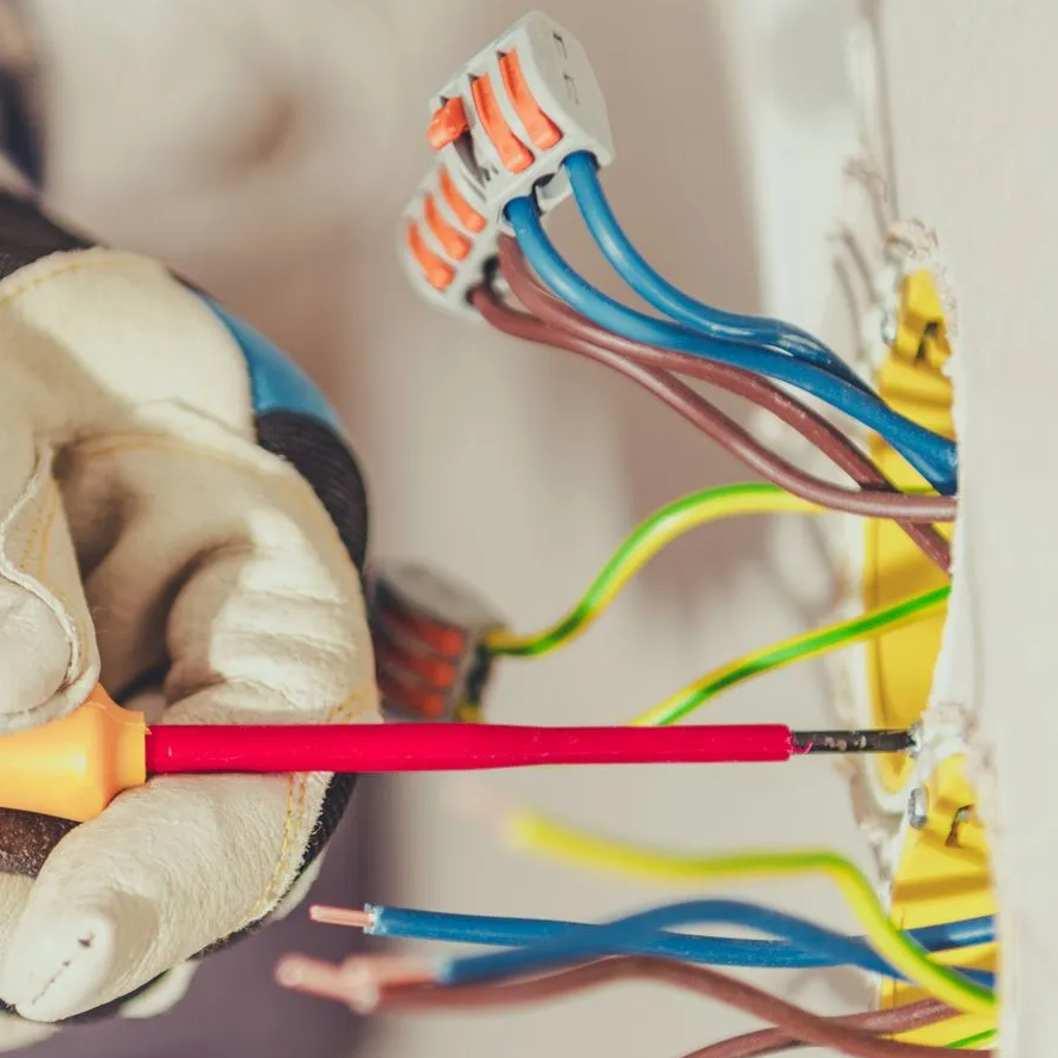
how far away is the bundle of wires at (671, 964) from the camera in this shot
I need it in cm.
Answer:
about 24.1 centimetres
How far do you reckon the bundle of wires at (671, 964) is from the brown wire at (718, 991)? I need it in cm.
Answer:
about 0.6 centimetres
Estimate depth: the brown wire at (718, 991). I need it in cm.
Answer:
about 23.9 centimetres
